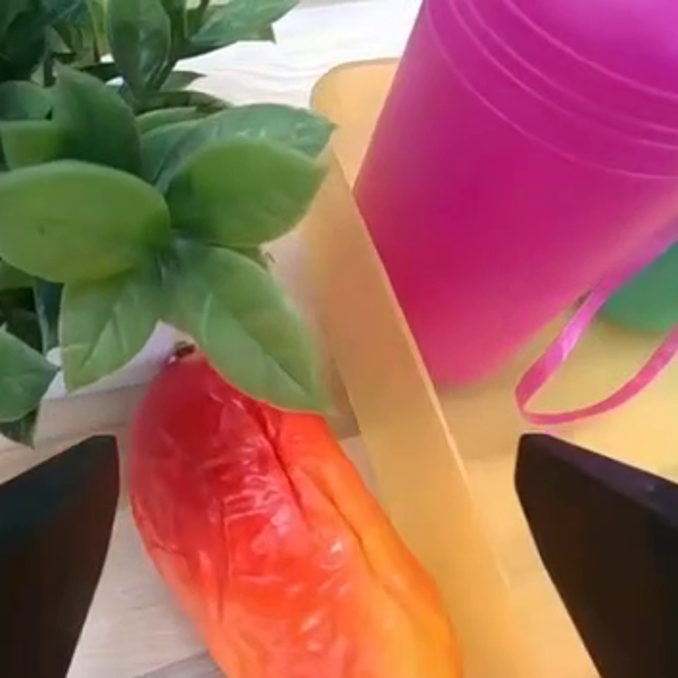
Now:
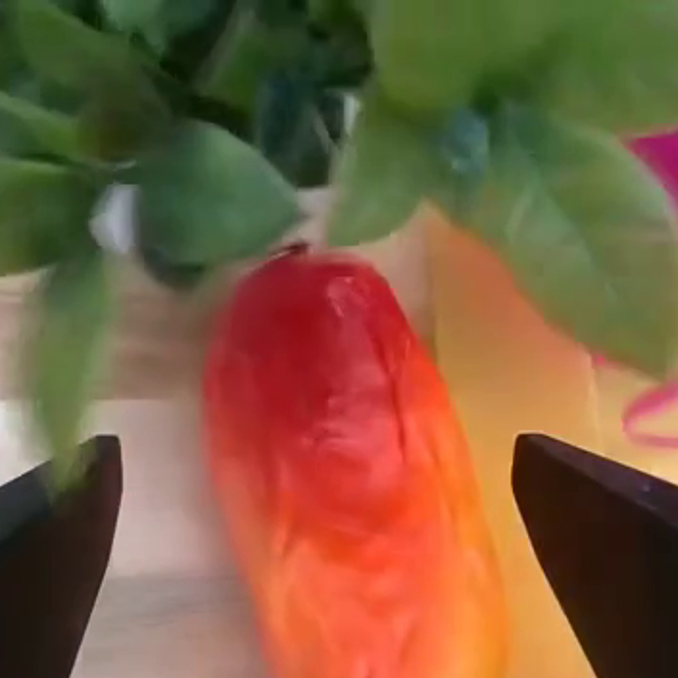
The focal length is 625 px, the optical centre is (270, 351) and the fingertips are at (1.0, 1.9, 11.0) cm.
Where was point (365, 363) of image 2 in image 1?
[249, 435]
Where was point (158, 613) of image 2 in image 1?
out of view
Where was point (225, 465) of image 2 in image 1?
[155, 556]
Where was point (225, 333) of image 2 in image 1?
[133, 445]
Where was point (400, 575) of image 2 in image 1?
[324, 610]
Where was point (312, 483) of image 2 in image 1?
[225, 550]
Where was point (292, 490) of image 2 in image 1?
[210, 561]
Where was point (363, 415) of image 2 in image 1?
[256, 479]
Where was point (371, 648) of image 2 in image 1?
out of view
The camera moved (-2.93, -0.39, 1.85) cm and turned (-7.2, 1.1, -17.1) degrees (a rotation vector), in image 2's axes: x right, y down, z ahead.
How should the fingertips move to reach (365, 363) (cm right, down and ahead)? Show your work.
Match in image 1: (249, 435)
Lens distortion: small
With the camera's turn undone = (249, 435) rotated by (7.2, -1.1, 17.1) degrees = (225, 346)
Disparity in x = 225 − 365 = -140 px
Pixels from centre = 225 − 270 = -45 px
Depth = (focal length × move right − pixels from centre × move ahead) ÷ disparity = (625 × (-2.93) − (-45) × 1.85) ÷ (-140) = (-1831.25 − (-83.25)) ÷ (-140) = -1748 ÷ (-140) = 12.5 cm
Right of the camera = (x − centre x) × depth ÷ focal length = (365 − 270) × 12.5 ÷ 625 = 1.9 cm
Down from the camera = (y − centre y) × depth ÷ focal length = (363 − 351) × 12.5 ÷ 625 = 0.2 cm
From the fingertips = (right, down, depth) − fingertips = (1.9, 0.2, 12.5) − (1.0, 1.9, 11.0) = (0.9, -1.7, 1.5) cm
Would the fingertips close on that exact spot? no
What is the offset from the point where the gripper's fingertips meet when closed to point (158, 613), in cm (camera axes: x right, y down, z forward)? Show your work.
Match in image 1: out of view, so can't triangulate
Depth by eye ≈ 14.9 cm
Right of the camera = (x − centre x) × depth ÷ focal length = (158 − 270) × 14.9 ÷ 625 = -2.7 cm
Down from the camera = (y − centre y) × depth ÷ focal length = (613 − 351) × 14.9 ÷ 625 = 6.2 cm
From the fingertips = (right, down, depth) − fingertips = (-2.7, 6.2, 14.9) − (1.0, 1.9, 11.0) = (-3.7, 4.3, 3.9) cm
Would the fingertips close on that exact spot? no
